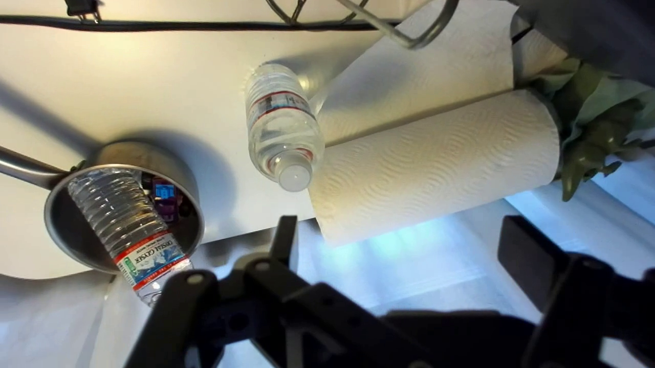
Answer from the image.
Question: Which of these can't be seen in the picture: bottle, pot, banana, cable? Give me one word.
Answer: Banana

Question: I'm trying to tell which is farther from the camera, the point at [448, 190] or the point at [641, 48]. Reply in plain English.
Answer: Probably the point at [448, 190].

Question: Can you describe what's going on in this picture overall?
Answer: A dark gripper reaches in from the bottom edge over a white surface holding a metal pot, clear plastic bottles and a roll of paper towels. One bottle leans in the pot along with some small dark and colourful items, while another stands near the roll. A black cable runs along the top, and something green and leafy sits at the right.

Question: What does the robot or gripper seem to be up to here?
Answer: It seems to be handling household items on a white surface, perhaps moving bottles into or out of the pot.

